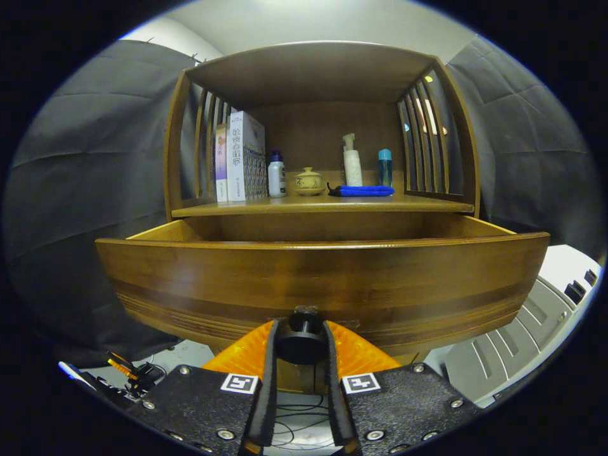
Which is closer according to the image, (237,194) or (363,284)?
(363,284)

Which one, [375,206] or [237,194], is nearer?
[375,206]

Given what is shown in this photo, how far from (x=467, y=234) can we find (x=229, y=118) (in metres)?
0.56

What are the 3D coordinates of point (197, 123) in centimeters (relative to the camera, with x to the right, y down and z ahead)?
(-24.0, -27.8, 37.0)

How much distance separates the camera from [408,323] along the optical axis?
0.460 feet

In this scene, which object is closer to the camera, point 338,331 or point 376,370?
point 376,370

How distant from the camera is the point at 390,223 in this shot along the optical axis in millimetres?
398

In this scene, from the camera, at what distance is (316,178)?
498 mm

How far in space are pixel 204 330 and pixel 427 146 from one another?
583 mm

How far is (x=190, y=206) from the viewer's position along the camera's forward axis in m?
0.37

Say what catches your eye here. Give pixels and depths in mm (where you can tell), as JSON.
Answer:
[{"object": "cabinet", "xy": [320, 69]}, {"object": "drawer", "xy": [320, 278], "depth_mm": 141}, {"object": "dark round knob", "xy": [301, 342], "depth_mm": 110}, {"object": "countertop", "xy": [421, 204], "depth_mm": 278}]

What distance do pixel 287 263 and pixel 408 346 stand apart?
0.14m

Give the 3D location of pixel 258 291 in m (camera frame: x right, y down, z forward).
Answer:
(-0.035, 0.055, 0.149)

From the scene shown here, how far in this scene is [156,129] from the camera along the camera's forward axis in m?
0.70

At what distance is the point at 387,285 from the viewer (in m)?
0.14

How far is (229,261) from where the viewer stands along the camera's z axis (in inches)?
5.77

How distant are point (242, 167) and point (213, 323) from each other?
362 millimetres

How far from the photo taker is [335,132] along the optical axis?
574 mm
